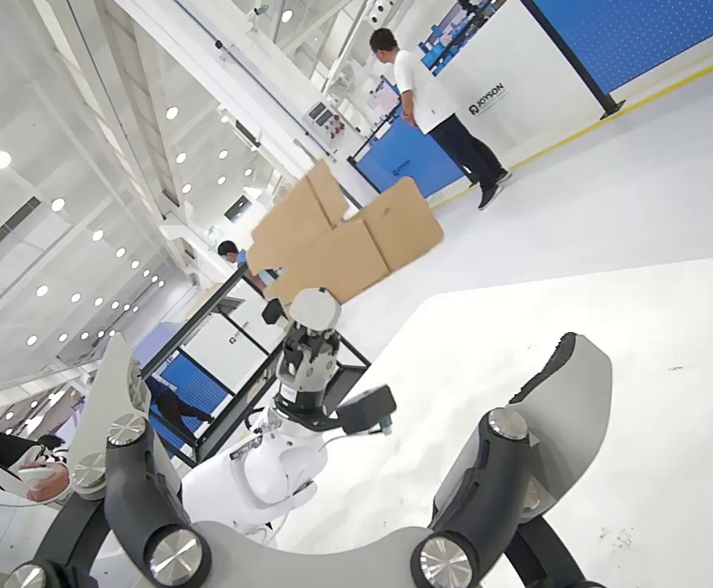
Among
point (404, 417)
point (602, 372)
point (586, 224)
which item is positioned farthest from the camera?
point (586, 224)

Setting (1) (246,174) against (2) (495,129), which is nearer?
(2) (495,129)

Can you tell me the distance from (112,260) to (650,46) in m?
6.19

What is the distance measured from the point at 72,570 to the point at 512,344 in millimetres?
552

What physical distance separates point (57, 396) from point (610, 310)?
6.17 m

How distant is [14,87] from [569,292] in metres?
4.26

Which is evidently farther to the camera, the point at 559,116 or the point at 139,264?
the point at 139,264

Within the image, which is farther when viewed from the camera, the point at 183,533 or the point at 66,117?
the point at 66,117

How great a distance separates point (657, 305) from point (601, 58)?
9.538ft

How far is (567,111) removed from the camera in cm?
291.4

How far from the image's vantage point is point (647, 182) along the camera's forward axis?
70.18 inches

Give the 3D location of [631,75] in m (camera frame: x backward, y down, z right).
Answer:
(-2.441, -1.418, 1.782)

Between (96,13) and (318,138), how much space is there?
221.6 cm

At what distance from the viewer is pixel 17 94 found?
111.15 inches

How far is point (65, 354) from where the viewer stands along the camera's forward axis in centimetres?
483.9

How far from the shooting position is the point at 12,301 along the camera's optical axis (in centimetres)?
412.1

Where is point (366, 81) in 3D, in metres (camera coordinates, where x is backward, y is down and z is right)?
(-4.808, -2.735, 0.072)

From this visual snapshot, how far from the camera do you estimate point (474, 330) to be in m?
0.64

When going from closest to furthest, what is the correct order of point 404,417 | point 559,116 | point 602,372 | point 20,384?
point 602,372, point 404,417, point 559,116, point 20,384

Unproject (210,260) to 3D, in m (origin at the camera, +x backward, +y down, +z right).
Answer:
(-4.554, -0.420, -1.922)

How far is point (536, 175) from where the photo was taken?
289.7cm

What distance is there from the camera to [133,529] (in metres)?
0.06

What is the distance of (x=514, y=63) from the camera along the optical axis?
2.90 meters
